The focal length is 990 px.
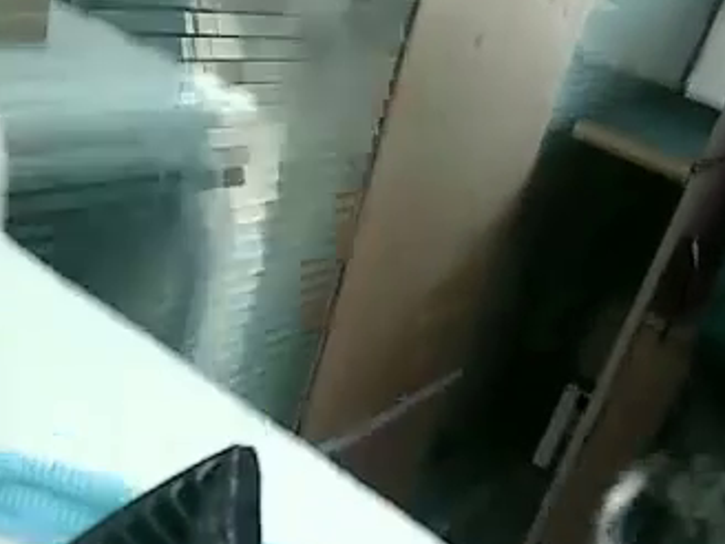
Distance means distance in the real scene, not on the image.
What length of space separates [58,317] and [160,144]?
37.5cm

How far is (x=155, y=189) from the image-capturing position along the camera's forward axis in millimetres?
964

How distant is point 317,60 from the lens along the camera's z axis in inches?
42.02

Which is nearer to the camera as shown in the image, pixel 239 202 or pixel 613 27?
pixel 239 202

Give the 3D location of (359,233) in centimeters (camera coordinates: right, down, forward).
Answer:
(-0.4, -4.8, 124.9)

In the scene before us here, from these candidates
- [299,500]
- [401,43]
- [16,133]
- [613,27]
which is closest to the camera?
[299,500]

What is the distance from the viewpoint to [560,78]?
4.988 feet

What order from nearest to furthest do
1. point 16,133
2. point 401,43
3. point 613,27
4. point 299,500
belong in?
1. point 299,500
2. point 16,133
3. point 401,43
4. point 613,27

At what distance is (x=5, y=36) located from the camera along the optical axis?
778 mm

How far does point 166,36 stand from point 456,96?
0.49 meters

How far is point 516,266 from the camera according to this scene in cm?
174.2

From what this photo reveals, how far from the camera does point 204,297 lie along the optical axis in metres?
1.09

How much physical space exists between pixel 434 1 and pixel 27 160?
52.8cm

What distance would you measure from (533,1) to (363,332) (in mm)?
494

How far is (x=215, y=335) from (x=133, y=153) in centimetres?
27.8

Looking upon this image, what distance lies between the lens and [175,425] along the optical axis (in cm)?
53.9

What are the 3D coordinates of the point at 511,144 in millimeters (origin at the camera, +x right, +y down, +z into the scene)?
(220, -187, 1493)

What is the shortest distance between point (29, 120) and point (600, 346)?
1.45 meters

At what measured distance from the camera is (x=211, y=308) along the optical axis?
3.629 ft

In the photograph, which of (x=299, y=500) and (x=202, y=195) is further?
(x=202, y=195)

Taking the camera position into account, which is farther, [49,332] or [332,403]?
[332,403]

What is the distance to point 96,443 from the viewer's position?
500 mm

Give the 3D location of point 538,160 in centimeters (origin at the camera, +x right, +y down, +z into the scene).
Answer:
(27.8, -17.6, 160.2)
